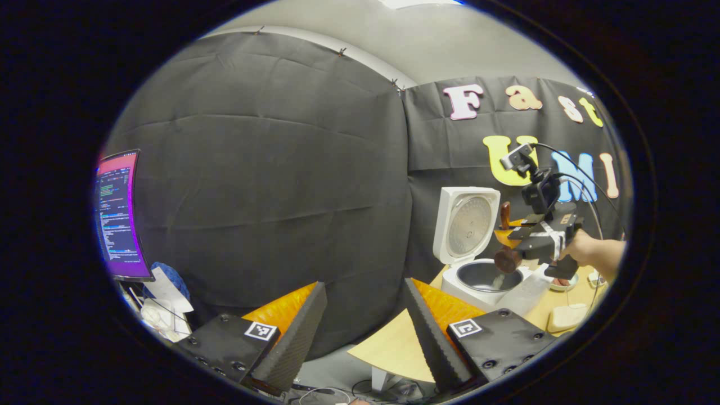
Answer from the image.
**Question:** Is it point (242,278) or point (436,142) that's farther from the camera? Answer in a sentence.
**Answer:** Looking at point (242,278) and point (436,142), the one further back is point (436,142).

**Question:** Need to know the nearer one: point (385,288) or point (232,251). Answer in a sentence.
**Answer:** Looking at point (385,288) and point (232,251), the camera sits closer to point (232,251).

**Question:** Which of point (343,155) and the open rice cooker @ (478,270) is at the greater distance from the camera? Answer in a sentence.
**Answer:** Between point (343,155) and the open rice cooker @ (478,270), the greater distance from the camera belongs to point (343,155).

**Question:** Tell me the distance from the camera to point (443,283). I need it in centimeters. Answer in a sentence.
**Answer:** From where the picture was taken, point (443,283) is about 48.3 cm away.

**Question:** Find the real distance, not the image one, between point (343,155) and the open rice cooker @ (478,270). I need it in centimeters. Answer in a sentence.
**Answer:** The vector from point (343,155) to the open rice cooker @ (478,270) has a length of 81.4 cm.

